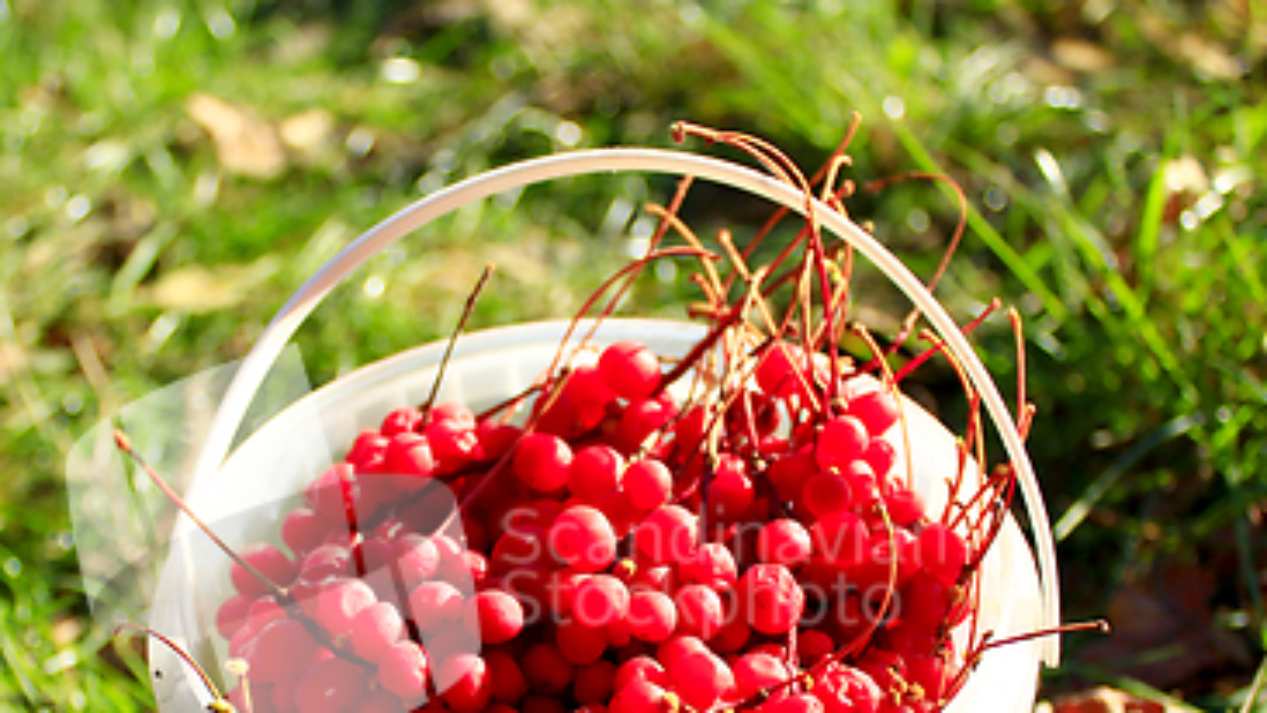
The berry stem at [192, 513] sits thirty centimetres from the camera.
The berry stem at [192, 513] and the pile of red berries at [607, 597] are six centimetres apart.
